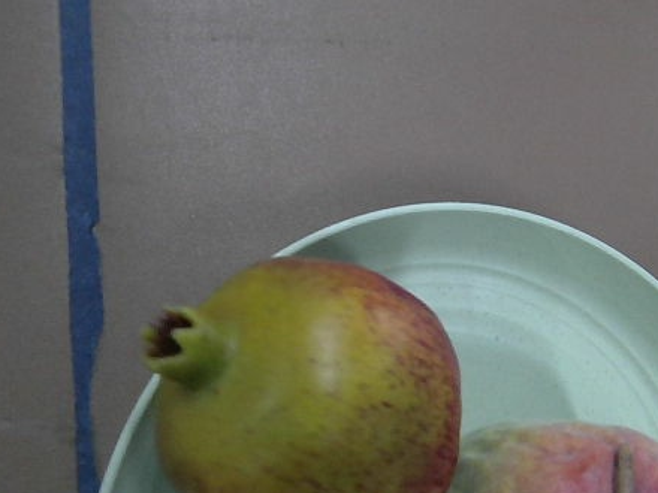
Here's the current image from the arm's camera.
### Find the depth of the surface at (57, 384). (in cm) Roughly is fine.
22

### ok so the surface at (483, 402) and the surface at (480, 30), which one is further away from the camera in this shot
surface at (480, 30)

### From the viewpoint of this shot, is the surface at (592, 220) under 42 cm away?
Yes.

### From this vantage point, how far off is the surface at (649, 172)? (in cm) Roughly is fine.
28

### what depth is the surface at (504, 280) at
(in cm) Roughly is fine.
24

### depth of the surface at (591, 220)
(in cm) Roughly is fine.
27

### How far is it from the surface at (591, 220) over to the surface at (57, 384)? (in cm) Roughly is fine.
20

